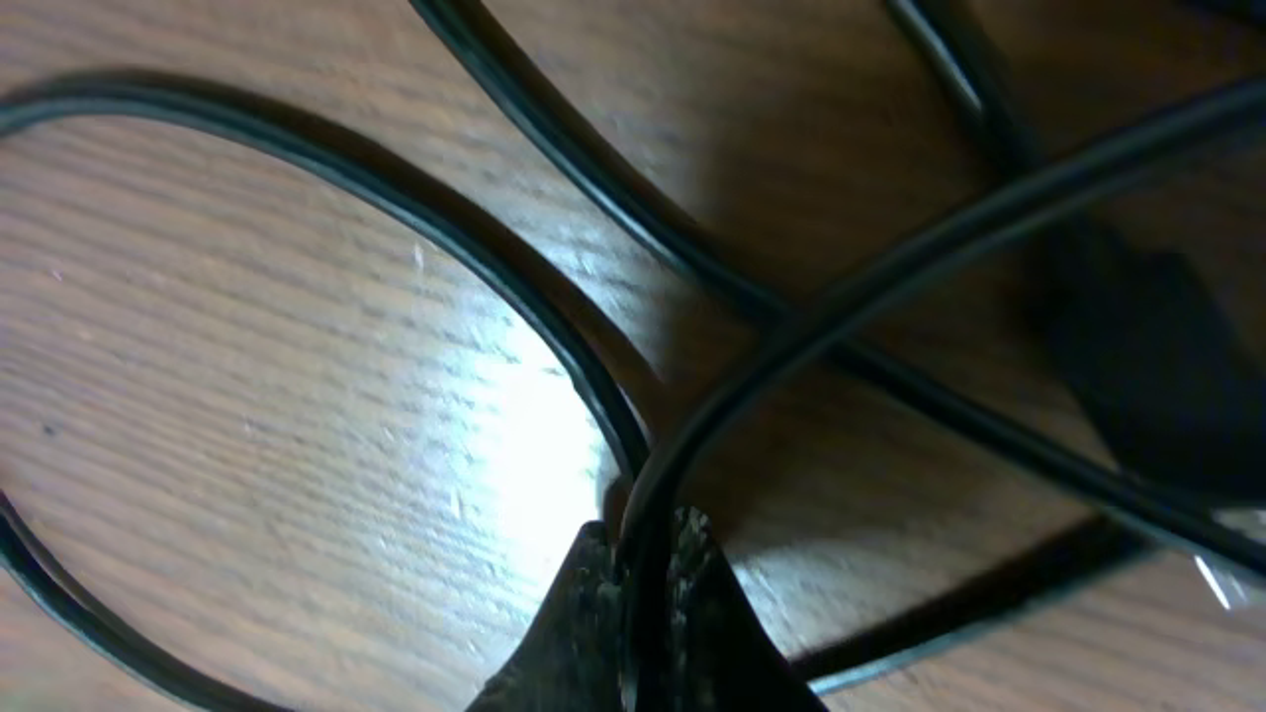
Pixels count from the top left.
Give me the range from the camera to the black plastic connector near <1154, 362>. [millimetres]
approx. 72 millimetres
